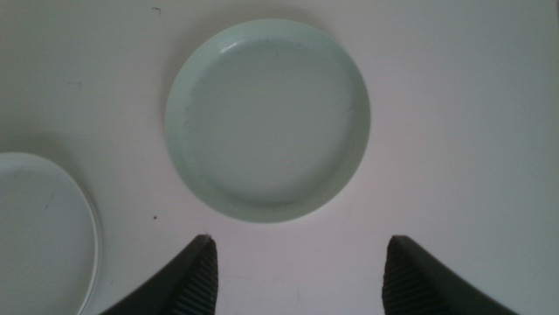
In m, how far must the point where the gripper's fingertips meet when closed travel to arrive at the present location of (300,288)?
0.230

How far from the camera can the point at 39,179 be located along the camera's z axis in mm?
381

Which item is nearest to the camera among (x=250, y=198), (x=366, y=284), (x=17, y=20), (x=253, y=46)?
(x=366, y=284)

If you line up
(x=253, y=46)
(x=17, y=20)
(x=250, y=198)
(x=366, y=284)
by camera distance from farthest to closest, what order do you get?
(x=17, y=20) > (x=253, y=46) > (x=250, y=198) > (x=366, y=284)

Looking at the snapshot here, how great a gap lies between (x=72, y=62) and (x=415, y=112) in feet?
1.119

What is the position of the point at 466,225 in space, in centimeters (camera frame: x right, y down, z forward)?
(15.9, 5.4, 32.7)

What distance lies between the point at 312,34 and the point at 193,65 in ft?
0.377

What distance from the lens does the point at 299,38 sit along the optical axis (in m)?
0.371

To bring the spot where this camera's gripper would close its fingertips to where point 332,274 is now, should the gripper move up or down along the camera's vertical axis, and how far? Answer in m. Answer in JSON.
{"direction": "down", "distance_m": 0.065}

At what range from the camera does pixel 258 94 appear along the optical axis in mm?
372

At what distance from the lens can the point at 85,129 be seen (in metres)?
0.389

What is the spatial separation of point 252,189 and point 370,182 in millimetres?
104

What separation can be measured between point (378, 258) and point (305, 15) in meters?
0.234

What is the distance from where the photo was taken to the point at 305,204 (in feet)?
1.139

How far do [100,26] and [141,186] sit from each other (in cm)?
17.5

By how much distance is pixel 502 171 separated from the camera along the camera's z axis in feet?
1.092

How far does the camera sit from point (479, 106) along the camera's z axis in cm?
34.6

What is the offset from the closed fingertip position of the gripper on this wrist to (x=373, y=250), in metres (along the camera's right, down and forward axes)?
(0.077, 0.045, 0.214)

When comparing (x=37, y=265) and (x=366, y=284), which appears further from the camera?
(x=37, y=265)

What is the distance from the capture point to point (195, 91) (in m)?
0.380

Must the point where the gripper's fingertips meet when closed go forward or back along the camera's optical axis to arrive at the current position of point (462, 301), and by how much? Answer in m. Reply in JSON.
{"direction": "back", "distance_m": 0.038}

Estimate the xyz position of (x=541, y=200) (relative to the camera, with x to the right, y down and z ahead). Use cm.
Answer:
(21.9, 3.4, 32.4)

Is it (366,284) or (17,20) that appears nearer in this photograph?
(366,284)

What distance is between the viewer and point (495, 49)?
0.354m

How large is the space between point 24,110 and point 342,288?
0.355 metres

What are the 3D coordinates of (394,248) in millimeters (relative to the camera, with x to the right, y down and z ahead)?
(33, 24, 108)
